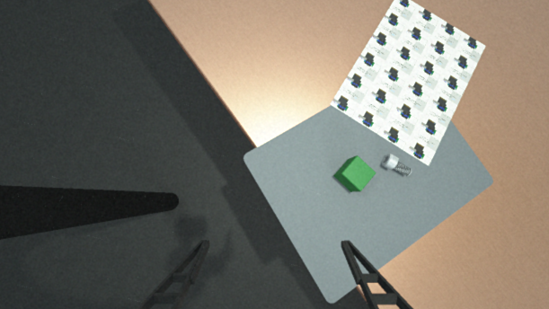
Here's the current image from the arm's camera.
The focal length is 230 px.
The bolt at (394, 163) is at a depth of 15.4 inches.
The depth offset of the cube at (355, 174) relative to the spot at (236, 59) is -2.5 inches.
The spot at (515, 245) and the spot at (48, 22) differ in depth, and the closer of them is the spot at (515, 245).
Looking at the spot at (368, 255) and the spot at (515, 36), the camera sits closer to the spot at (368, 255).
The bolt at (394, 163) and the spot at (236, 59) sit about 13.1 inches from each other.
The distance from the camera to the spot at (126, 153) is 48.2 inches.
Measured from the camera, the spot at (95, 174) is 47.0 inches away.
